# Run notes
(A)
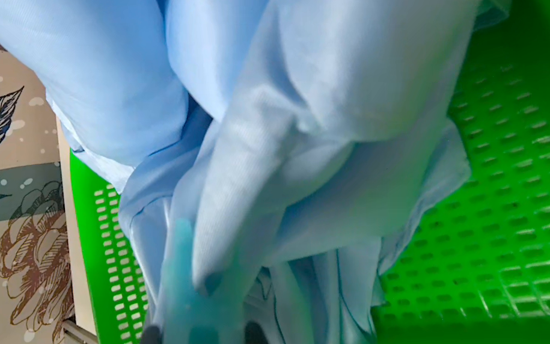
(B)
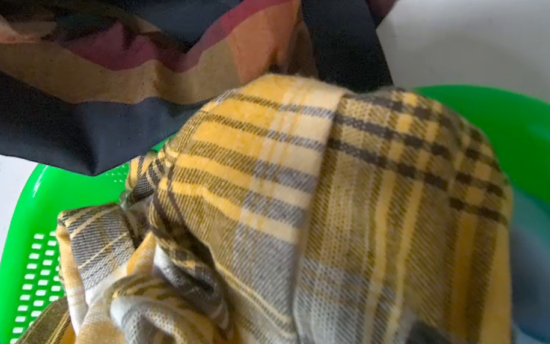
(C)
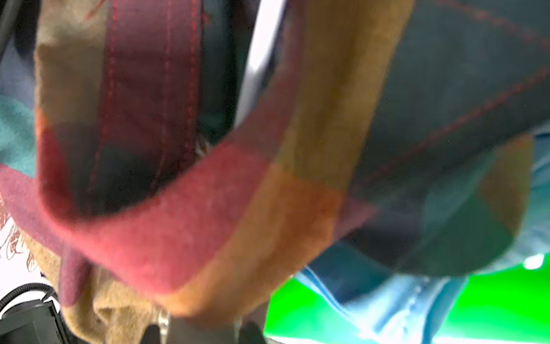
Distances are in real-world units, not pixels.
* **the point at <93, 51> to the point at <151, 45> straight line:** 14 millimeters
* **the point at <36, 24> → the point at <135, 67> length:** 31 millimeters
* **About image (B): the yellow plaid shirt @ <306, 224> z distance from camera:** 139 millimeters
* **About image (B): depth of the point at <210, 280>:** 164 millimeters
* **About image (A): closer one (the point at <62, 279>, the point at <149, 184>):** the point at <149, 184>
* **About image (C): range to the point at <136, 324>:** 137 millimeters
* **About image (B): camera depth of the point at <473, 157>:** 146 millimeters
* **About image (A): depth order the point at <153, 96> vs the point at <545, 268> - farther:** the point at <545, 268>
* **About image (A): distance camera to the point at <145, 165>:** 165 millimeters
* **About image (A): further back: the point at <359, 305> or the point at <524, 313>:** the point at <359, 305>
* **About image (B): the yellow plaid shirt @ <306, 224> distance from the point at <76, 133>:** 166 millimeters
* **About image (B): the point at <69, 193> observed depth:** 321 millimeters
